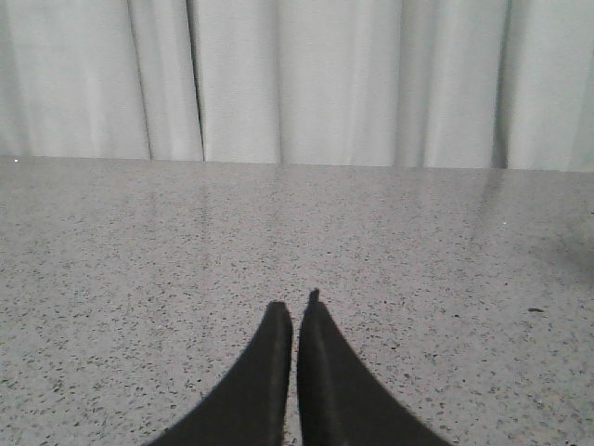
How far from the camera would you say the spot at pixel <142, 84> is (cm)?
58.6 cm
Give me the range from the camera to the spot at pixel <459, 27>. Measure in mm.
557 mm
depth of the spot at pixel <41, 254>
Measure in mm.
371 mm
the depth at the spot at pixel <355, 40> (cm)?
55.8 cm
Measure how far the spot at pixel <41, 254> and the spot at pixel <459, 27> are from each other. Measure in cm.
51.0 cm
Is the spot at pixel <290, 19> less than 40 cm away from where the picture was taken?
no
